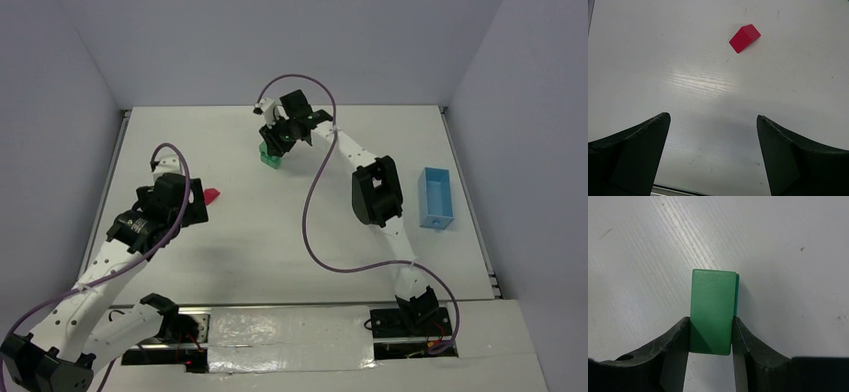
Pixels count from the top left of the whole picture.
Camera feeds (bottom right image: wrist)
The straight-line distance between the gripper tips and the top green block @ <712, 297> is 23 millimetres.
